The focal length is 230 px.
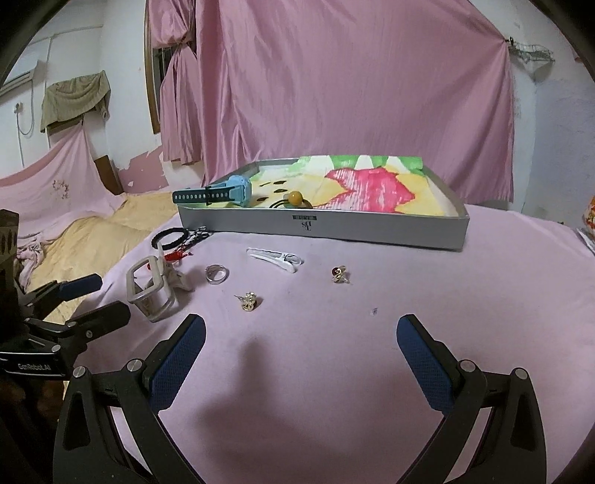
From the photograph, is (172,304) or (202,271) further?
(202,271)

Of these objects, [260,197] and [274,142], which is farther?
[274,142]

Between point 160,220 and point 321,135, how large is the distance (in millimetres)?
1024

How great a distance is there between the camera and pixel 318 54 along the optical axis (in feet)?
2.41

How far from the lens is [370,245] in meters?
0.21

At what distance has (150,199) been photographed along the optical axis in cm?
153.6

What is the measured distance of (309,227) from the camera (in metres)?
0.22

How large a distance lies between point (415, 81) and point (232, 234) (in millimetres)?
1008

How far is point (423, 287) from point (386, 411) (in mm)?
104

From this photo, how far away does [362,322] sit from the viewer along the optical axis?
146 mm

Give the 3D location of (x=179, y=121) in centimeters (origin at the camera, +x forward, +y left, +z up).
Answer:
(119.3, 80.3, 86.4)

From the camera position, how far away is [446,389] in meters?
0.05

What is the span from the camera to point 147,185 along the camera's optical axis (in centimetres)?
172.3

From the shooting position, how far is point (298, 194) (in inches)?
10.92

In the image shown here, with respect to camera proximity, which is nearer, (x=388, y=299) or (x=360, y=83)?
(x=388, y=299)

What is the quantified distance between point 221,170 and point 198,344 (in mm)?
1075

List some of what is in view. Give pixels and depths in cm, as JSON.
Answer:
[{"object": "blue watch", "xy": [219, 194], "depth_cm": 27.6}]

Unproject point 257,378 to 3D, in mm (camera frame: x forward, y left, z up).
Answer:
(118, 25, -75)
